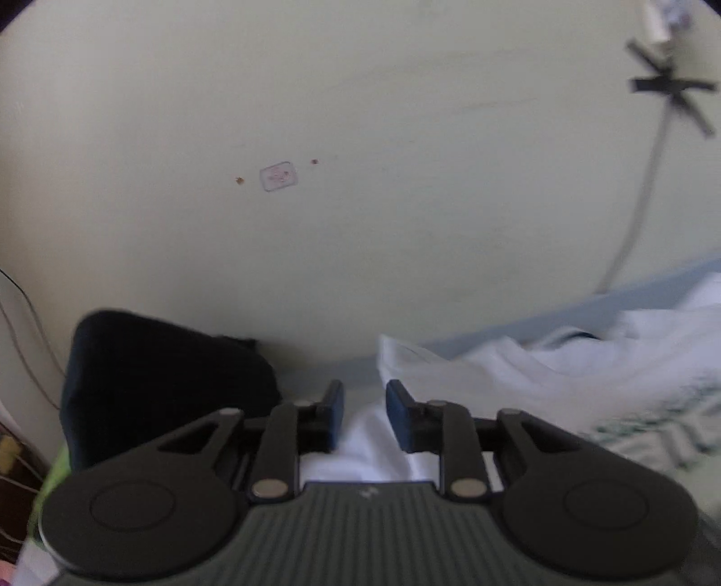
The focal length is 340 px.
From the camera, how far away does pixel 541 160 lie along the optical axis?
28.7cm

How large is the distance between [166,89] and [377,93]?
22.7 centimetres

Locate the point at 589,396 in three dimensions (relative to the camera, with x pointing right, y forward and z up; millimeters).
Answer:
(163, 201, -65)

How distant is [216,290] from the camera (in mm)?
363

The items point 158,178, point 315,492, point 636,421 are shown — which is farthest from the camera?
point 158,178

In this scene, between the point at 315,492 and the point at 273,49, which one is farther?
the point at 273,49

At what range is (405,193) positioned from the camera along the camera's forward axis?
311 millimetres

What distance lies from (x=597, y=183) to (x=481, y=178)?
0.143m

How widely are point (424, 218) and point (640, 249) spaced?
28.7 cm

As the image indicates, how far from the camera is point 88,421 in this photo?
0.454 feet

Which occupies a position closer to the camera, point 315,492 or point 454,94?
point 315,492

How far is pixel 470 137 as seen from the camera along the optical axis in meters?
0.283

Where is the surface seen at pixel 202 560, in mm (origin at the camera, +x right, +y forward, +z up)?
(-25, 37, -40)

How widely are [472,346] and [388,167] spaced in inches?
7.37

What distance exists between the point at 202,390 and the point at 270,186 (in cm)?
20.1

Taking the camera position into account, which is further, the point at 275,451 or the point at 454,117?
the point at 454,117

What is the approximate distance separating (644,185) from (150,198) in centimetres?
58.0

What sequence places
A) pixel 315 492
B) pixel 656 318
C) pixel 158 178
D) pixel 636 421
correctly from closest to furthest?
pixel 315 492 < pixel 636 421 < pixel 656 318 < pixel 158 178

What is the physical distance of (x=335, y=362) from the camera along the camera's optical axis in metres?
0.359

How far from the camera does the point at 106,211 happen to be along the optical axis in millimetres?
319

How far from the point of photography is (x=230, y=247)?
0.339 m

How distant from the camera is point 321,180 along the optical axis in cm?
30.8

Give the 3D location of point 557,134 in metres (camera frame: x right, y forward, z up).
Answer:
(0.196, 0.273, 0.175)
